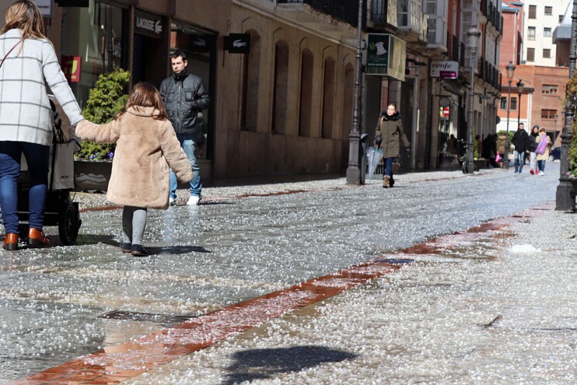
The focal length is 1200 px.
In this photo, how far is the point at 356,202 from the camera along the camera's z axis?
61.8 ft

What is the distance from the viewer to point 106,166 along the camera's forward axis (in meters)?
16.3

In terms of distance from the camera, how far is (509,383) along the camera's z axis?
4.71m

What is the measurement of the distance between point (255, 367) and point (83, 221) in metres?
7.79

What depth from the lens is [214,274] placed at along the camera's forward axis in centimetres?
812

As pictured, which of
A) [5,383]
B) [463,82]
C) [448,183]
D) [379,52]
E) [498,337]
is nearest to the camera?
[5,383]

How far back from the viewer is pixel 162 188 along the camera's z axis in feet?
29.8

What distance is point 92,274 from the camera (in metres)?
7.76

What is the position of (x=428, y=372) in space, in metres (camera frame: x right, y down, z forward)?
(0.57, 0.73, 4.90)

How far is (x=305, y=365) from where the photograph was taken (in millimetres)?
4961

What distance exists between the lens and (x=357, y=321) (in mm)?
6217

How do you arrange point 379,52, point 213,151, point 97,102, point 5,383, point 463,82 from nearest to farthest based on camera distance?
point 5,383 < point 97,102 < point 213,151 < point 379,52 < point 463,82

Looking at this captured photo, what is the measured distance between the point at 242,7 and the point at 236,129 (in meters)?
2.84

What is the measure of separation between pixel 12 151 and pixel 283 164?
2240cm

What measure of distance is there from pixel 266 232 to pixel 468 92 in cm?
5548

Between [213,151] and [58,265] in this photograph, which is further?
[213,151]

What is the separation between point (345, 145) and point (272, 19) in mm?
8111

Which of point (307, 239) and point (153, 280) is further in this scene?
point (307, 239)

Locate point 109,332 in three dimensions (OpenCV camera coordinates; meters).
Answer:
(-0.84, 0.65, 5.62)

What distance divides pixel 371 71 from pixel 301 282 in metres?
32.3

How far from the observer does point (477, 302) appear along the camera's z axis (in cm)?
707

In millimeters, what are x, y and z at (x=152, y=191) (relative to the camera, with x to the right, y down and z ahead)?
(-1024, -6, 9020)

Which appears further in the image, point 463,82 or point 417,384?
point 463,82
